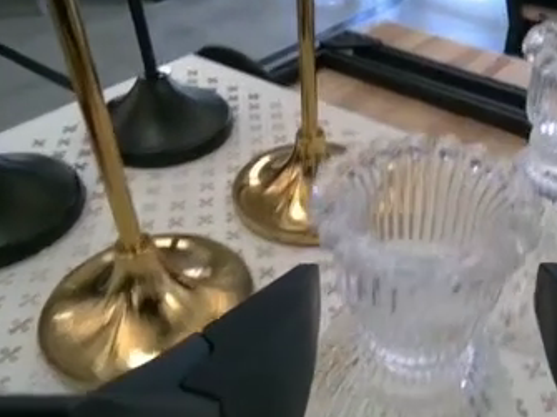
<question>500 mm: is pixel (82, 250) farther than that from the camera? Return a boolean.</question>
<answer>False</answer>
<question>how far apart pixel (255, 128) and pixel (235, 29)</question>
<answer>~3177 mm.</answer>
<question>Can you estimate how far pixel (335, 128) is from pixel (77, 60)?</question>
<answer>~166 mm.</answer>
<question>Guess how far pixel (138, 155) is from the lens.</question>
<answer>~266 mm.</answer>
